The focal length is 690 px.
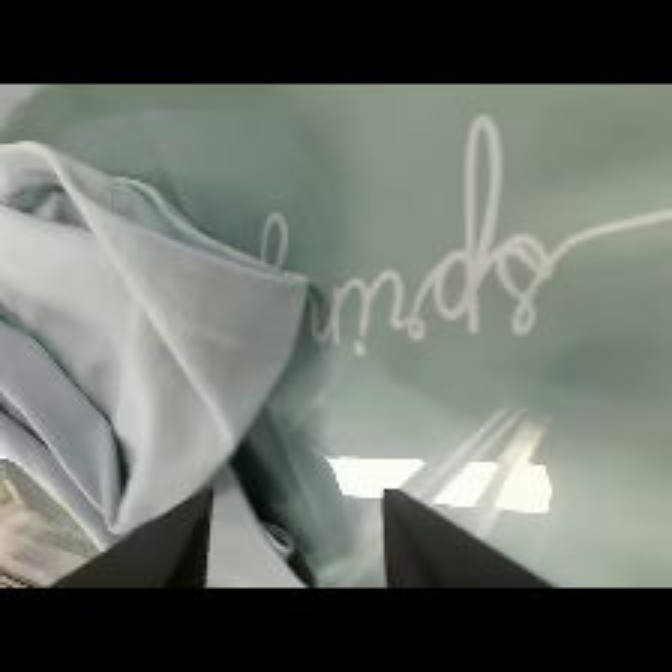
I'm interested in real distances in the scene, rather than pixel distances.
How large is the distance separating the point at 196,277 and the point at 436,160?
77 mm

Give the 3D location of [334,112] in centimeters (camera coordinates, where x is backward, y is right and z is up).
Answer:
(-16.5, 1.0, 6.3)

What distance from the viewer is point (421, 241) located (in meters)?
0.166

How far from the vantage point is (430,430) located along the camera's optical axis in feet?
0.634

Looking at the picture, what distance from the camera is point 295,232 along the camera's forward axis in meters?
0.193

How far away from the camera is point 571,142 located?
0.436 ft

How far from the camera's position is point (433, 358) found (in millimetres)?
181

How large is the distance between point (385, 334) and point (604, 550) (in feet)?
0.254

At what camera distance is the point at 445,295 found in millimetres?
169

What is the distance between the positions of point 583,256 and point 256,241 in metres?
0.097

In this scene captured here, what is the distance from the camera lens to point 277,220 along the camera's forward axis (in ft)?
0.643

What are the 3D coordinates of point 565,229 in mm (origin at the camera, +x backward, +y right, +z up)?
(-141, 56, 30)

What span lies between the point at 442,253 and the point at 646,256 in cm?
4.5

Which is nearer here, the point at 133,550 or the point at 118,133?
the point at 133,550

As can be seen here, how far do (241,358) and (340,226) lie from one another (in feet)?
0.163

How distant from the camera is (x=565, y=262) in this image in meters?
0.145

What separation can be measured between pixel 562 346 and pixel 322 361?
0.251 ft

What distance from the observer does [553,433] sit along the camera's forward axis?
0.545 feet

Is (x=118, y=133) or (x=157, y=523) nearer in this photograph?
(x=157, y=523)

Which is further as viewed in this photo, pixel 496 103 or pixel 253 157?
pixel 253 157

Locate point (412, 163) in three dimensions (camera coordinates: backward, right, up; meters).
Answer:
(-0.157, 0.028, 0.048)
